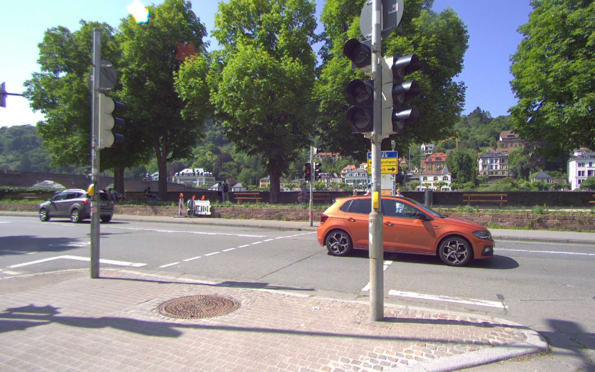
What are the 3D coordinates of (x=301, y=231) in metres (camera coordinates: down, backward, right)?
(1.08, -8.29, 0.11)

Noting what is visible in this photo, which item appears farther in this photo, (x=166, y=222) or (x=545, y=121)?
(x=545, y=121)

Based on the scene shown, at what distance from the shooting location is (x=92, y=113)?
572cm

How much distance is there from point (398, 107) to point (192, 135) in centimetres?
2920

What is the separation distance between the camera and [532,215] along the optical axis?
46.6 feet

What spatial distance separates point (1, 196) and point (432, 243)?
139ft

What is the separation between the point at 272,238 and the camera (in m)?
10.6

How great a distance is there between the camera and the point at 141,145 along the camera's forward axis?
112 feet

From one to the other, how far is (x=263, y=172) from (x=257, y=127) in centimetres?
382

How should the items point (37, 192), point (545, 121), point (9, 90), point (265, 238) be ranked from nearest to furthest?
point (265, 238)
point (9, 90)
point (545, 121)
point (37, 192)

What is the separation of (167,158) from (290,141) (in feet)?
44.7

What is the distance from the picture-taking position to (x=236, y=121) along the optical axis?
2098 centimetres

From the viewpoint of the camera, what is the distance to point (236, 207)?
20299 millimetres

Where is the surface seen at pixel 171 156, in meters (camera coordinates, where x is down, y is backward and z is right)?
(-2.66, -31.42, -11.82)

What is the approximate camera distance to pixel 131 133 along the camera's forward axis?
108ft

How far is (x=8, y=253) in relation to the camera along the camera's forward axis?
8198mm

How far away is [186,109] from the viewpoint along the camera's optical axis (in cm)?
2748

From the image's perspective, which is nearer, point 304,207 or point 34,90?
point 304,207

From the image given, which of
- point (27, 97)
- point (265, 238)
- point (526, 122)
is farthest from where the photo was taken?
point (27, 97)

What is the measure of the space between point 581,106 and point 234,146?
22473mm

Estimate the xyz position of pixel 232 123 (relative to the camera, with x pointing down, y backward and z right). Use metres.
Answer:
(-3.84, -21.46, -4.17)

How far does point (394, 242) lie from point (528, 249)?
3.90 m

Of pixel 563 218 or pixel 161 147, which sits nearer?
pixel 563 218
